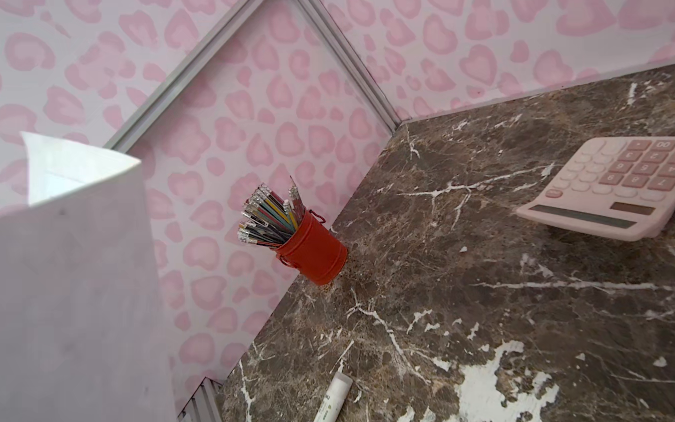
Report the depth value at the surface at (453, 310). 15.5 in.
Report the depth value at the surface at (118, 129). 23.9 in.
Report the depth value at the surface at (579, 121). 17.5 in.
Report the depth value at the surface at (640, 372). 9.4 in.
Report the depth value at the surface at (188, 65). 25.9 in.
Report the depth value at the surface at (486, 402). 11.9 in.
